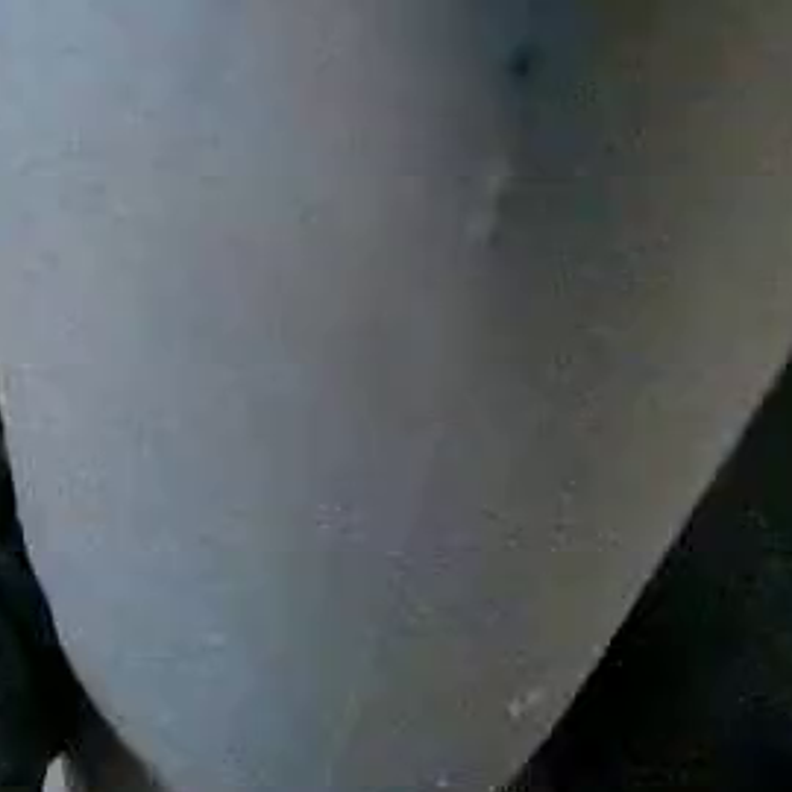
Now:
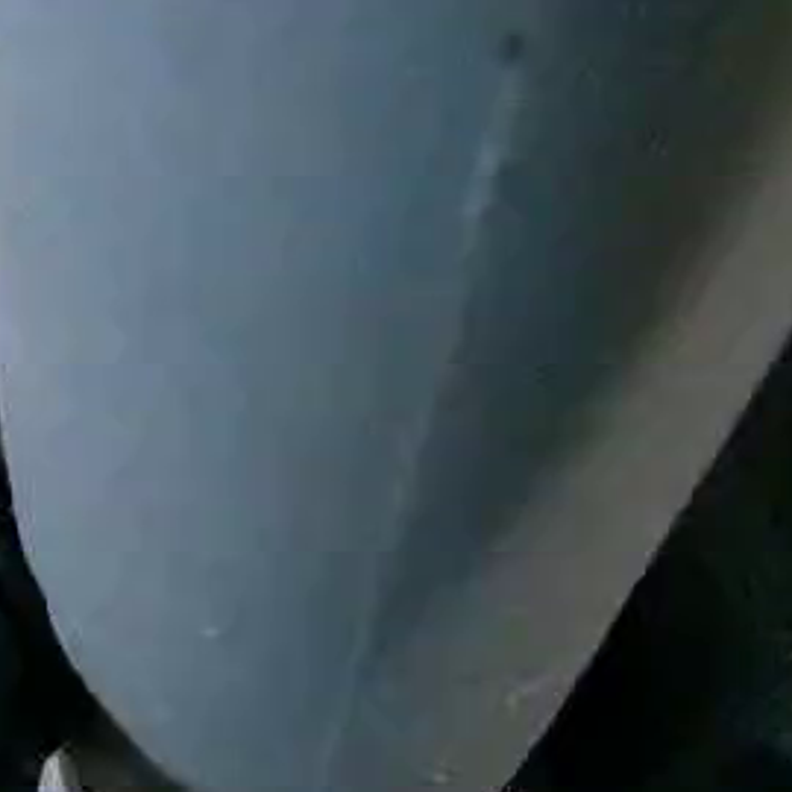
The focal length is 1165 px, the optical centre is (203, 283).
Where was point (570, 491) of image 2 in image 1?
on the gripper
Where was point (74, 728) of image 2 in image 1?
on the gripper
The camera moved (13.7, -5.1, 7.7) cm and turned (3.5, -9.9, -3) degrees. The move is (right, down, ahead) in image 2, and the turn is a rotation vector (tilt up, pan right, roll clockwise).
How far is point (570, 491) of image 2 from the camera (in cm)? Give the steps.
In image 1: it moves with the camera, so can't triangulate
Estimated depth ~ 5.8 cm
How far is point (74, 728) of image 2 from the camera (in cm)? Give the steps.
In image 1: it moves with the camera, so can't triangulate
Estimated depth ~ 8.7 cm
